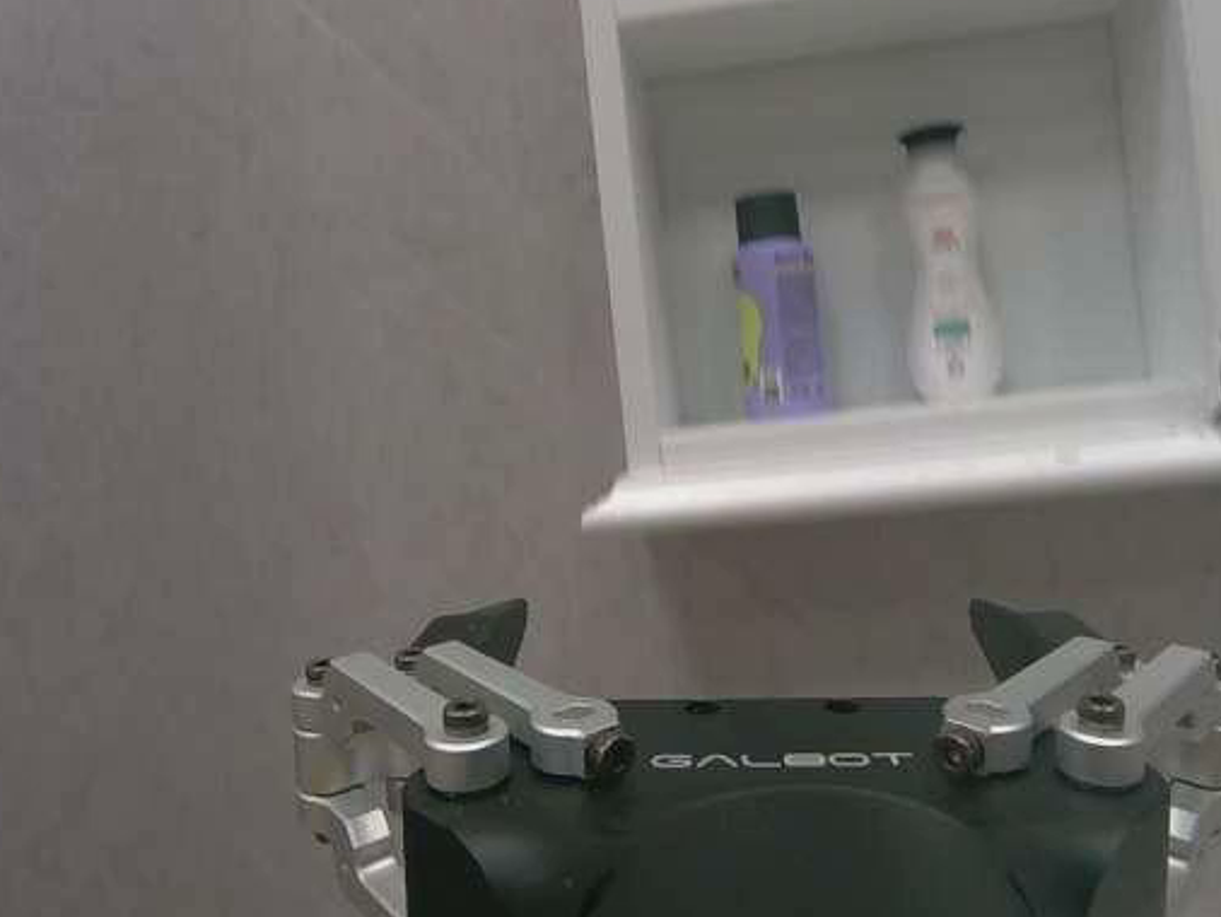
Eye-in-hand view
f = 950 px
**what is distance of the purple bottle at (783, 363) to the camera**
About 49.9 centimeters from the camera.

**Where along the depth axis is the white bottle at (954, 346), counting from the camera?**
Roughly 50.2 centimeters.

